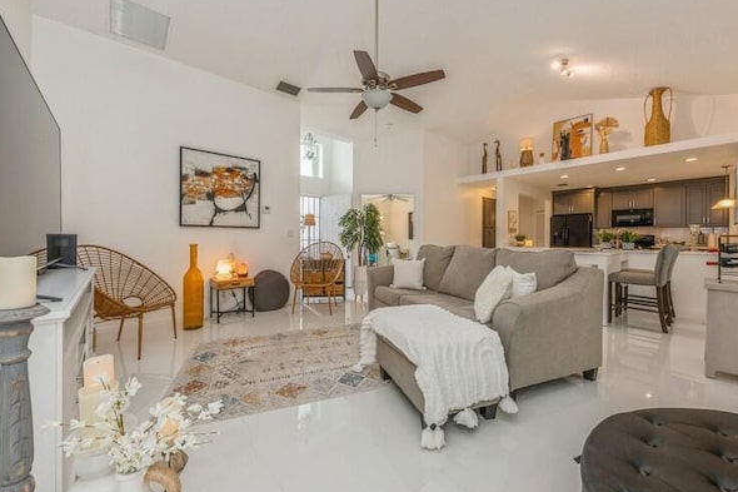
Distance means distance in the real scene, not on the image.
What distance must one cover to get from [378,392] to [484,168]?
560 centimetres

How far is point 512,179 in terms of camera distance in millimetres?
6485

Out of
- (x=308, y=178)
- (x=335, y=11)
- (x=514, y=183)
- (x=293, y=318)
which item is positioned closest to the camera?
(x=335, y=11)

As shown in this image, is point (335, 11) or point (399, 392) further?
point (335, 11)

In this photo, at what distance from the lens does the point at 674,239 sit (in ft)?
21.6

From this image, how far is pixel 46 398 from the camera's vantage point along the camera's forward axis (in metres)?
1.07

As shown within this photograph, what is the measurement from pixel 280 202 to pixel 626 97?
532cm

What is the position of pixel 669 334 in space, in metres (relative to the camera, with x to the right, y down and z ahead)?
(3.31, 0.98, 3.89)

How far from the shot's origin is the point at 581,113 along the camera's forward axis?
5782 mm

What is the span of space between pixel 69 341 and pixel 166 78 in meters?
3.75

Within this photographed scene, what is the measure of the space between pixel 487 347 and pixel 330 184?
7711 mm

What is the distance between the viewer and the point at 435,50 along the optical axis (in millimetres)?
4224

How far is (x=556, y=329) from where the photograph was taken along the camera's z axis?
234cm

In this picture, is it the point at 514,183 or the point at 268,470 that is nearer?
the point at 268,470

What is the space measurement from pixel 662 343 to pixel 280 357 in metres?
3.78

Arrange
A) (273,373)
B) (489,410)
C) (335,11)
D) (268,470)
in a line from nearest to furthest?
(268,470)
(489,410)
(273,373)
(335,11)

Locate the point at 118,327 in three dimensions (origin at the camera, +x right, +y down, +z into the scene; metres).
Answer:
(-2.74, 0.89, 3.85)

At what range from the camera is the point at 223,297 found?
4.68m

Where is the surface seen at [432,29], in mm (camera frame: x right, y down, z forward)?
(690, -2370, 3809)

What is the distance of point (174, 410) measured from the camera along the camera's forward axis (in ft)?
3.18

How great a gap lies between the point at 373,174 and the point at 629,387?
16.8 feet

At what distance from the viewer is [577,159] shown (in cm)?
538

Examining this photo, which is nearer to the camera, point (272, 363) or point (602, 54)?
point (272, 363)
